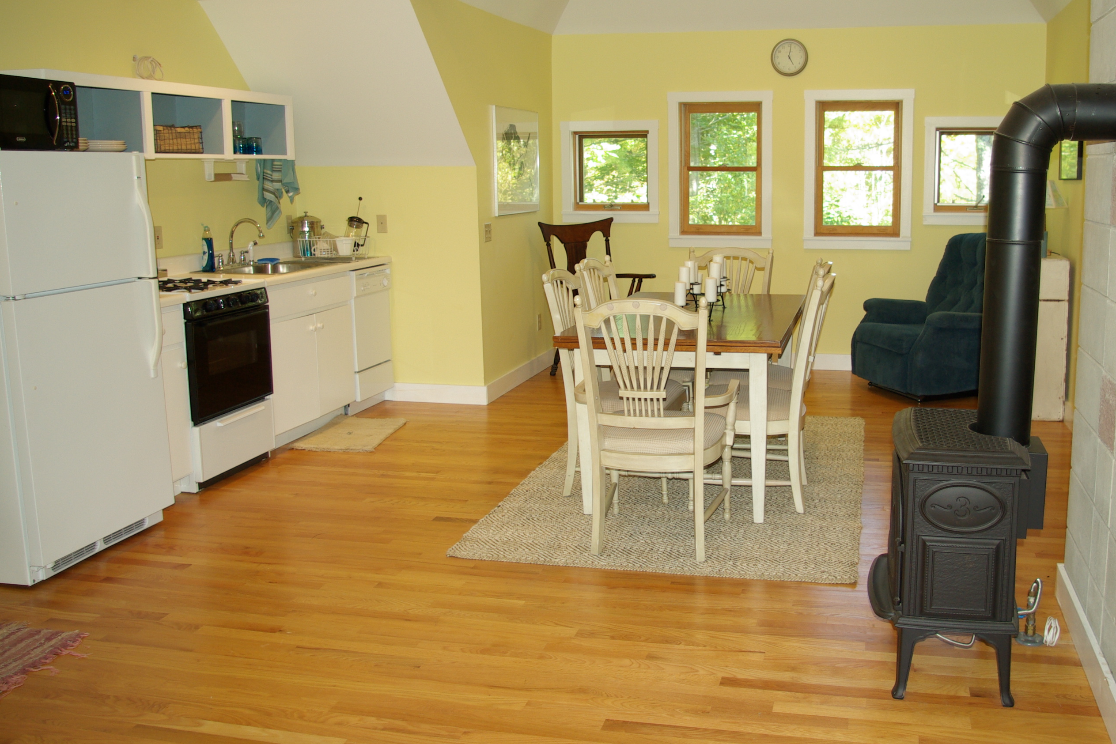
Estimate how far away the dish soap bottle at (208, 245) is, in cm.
525.2
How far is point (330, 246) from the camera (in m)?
6.155
